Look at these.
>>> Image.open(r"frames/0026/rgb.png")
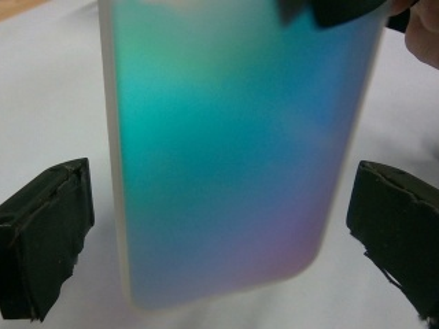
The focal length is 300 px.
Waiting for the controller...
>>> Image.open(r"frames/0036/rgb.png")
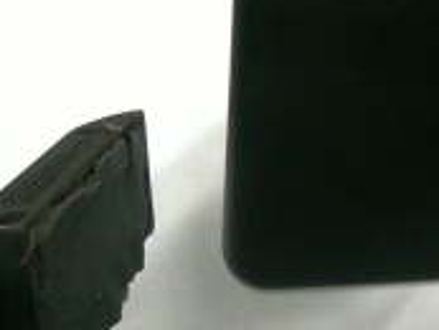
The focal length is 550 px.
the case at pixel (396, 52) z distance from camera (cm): 9.6
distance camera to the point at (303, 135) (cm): 11.0
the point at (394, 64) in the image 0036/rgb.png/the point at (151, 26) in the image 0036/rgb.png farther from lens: point at (151, 26) in the image 0036/rgb.png
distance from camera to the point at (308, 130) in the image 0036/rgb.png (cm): 10.9
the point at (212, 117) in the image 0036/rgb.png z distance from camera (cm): 25.8
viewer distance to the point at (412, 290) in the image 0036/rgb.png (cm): 20.0
